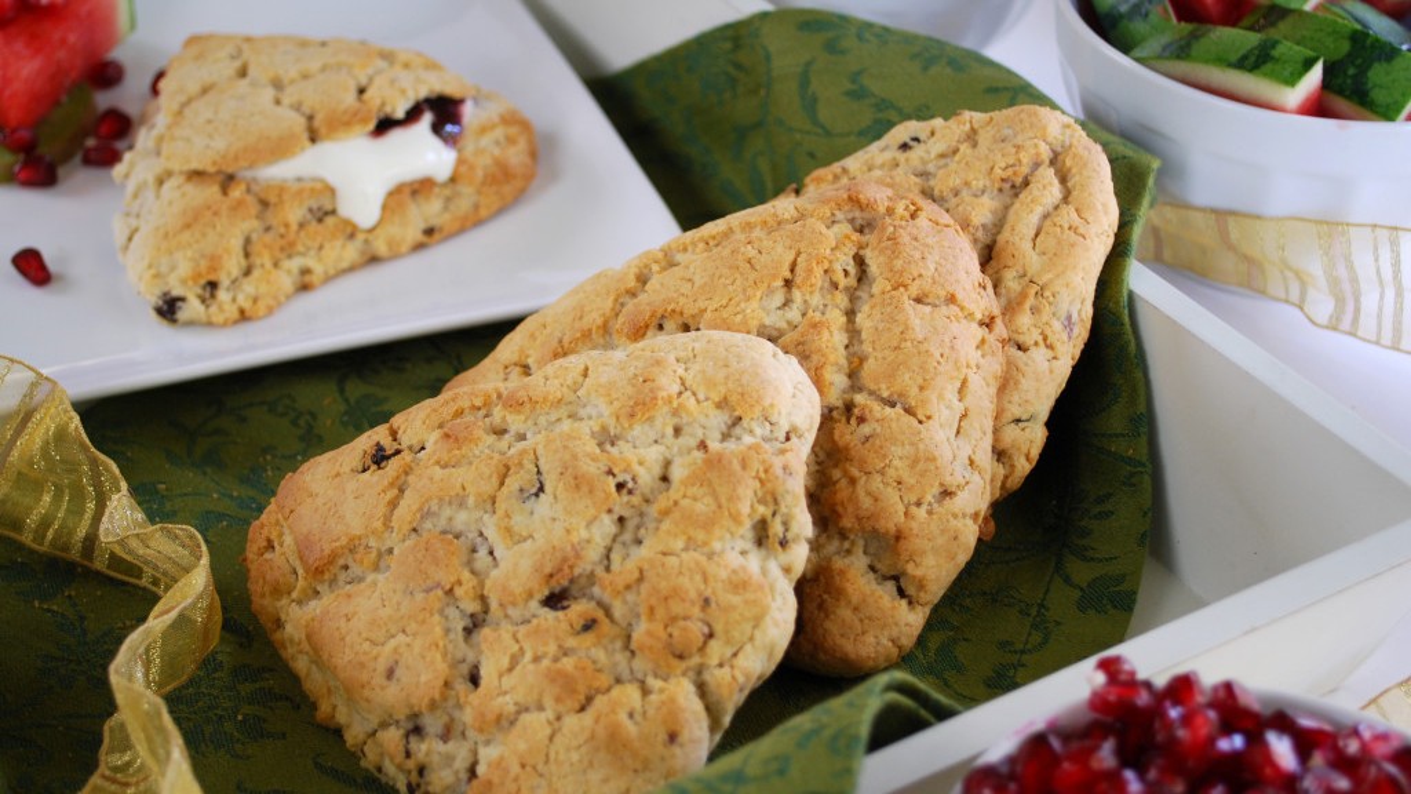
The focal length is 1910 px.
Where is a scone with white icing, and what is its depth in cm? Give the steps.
Location: (303, 168)
Opposite edges: (117, 217), (524, 115)
Apparent size = √((524 - 117)² + (217 - 115)²) = 420 px
True size ≈ 10.3 cm
Depth = focal length · true size / apparent size = 1910 · 10.3 / 420 = 46.8 cm
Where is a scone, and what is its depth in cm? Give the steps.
Location: (867, 378)
Opposite edges: (710, 225), (963, 564)
Apparent size = √((963 - 710)² + (564 - 225)²) = 423 px
True size ≈ 8.0 cm
Depth = focal length · true size / apparent size = 1910 · 8.0 / 423 = 36.1 cm
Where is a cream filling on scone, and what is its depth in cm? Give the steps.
Location: (369, 167)
Opposite edges: (243, 175), (455, 150)
Apparent size = √((455 - 243)² + (175 - 150)²) = 213 px
True size ≈ 5.2 cm
Depth = focal length · true size / apparent size = 1910 · 5.2 / 213 = 46.6 cm
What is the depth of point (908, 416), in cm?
35.4
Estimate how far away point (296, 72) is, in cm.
48.4
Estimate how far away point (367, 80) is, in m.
0.48
